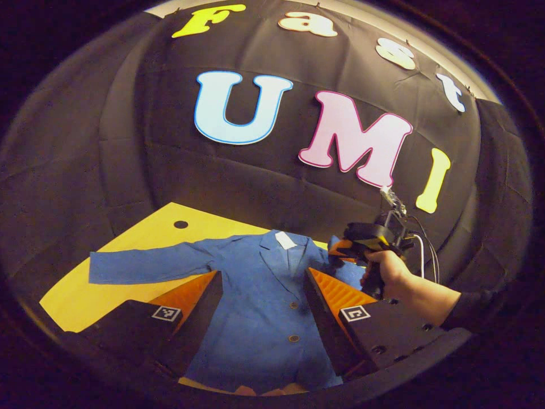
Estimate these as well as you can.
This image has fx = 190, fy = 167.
1. Work out how far point 266,115 is from the yellow table at 149,230.
About 22.4 in.
2. Out of the yellow table at 149,230 and point 297,232, which one is the farther away?
Point 297,232.
3. Give the depth of point 355,201 relative to the camera.
About 23.5 in.
